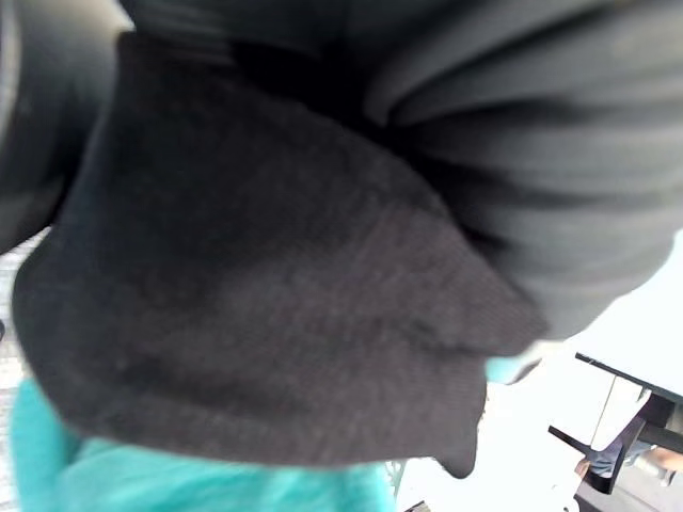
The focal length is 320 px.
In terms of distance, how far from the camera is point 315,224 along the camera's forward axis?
0.260ft

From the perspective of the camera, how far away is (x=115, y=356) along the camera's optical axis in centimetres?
7.3

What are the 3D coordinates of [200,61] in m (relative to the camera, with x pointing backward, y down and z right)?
(-0.069, -0.044, -0.032)

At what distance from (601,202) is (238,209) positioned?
79 millimetres

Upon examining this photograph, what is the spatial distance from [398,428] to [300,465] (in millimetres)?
23

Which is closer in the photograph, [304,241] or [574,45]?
[574,45]

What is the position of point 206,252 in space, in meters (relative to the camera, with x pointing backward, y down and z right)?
(-0.082, -0.003, -0.037)

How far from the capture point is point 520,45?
0.049 m

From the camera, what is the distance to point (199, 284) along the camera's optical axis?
80 mm

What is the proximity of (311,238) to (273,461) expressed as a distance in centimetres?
5.1

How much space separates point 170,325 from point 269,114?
0.051 m

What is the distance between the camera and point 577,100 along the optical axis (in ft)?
0.172

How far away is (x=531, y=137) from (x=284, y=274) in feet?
0.191

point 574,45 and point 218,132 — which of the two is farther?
point 218,132

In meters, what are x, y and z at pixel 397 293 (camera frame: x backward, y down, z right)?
(-0.072, 0.006, 0.010)

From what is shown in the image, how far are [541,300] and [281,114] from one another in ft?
0.236

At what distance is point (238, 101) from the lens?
7.0 cm

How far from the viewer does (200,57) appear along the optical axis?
0.069m

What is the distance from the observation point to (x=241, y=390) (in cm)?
7.3

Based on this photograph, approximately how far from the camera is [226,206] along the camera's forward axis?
83mm

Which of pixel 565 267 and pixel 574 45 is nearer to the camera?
pixel 574 45
